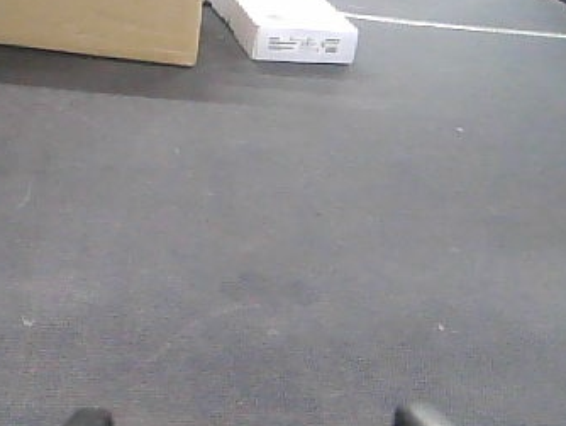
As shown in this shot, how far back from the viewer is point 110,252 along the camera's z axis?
60.8 cm

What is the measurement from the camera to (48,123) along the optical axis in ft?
2.649

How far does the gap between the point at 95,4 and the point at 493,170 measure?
0.485m

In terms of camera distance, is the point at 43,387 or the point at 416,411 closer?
the point at 416,411

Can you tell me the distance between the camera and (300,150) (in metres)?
0.838

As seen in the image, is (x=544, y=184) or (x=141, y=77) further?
(x=141, y=77)

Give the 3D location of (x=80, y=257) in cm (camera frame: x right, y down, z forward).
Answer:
(-14.6, 3.2, 59.7)

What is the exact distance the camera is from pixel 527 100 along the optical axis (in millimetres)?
1088

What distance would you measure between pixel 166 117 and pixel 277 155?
13.0cm

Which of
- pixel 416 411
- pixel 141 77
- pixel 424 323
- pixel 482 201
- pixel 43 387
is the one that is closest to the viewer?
pixel 416 411

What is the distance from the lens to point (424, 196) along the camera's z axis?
2.562 ft

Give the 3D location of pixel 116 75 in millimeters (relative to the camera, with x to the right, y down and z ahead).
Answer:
(-190, -156, 957)

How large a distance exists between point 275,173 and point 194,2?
0.305 m

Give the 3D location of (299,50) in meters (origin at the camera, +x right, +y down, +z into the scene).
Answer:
(0.020, -0.209, 1.089)

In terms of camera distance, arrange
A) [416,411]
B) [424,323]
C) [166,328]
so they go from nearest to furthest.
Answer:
[416,411]
[166,328]
[424,323]

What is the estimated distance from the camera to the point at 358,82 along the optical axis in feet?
3.494

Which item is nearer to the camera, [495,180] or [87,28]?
[495,180]

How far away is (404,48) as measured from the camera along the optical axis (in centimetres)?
123.9

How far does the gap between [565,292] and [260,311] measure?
0.814ft

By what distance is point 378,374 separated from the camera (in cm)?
52.3

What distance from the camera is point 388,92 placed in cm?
104.6

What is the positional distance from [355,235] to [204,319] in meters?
0.187

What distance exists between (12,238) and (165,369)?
184mm
